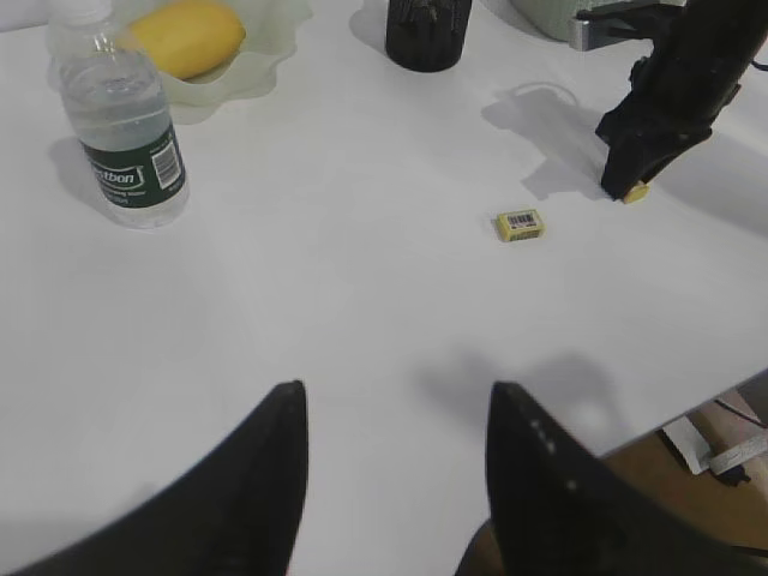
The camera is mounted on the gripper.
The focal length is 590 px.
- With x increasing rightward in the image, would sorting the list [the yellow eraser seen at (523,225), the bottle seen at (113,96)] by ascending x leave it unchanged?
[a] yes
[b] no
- b
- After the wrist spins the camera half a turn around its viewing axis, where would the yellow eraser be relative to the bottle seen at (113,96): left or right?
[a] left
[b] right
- a
